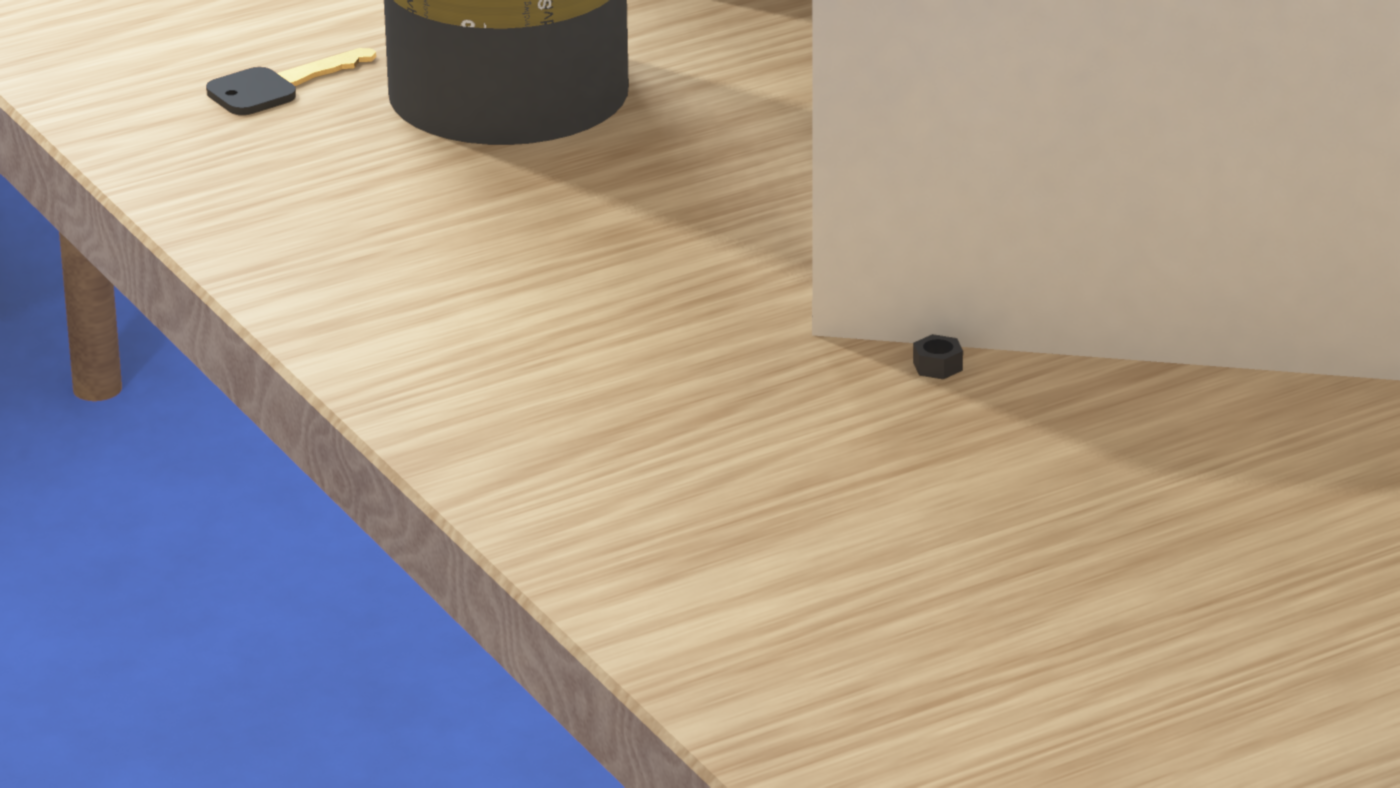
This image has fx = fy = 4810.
depth check: point (1364, 227) beyond point (162, 484)? Answer yes or no. -> no
what depth is the nut at (937, 356) at
(in metres) -> 1.36 m
I want to know how far point (772, 58) is from the camera. (in metres) -> 1.54 m
Report the depth value at the key at (275, 86). (in metres) -> 1.52 m
Is point (482, 685) less than 4 m away from where the picture was taken? Answer yes or no. -> yes
Tell me the distance from the viewpoint to point (975, 257). (in metres) -> 1.36 m
Depth to point (840, 609), please. (in metres) -> 1.26 m
Could you estimate how far point (872, 271) is from the camera (metres)? -> 1.37 m
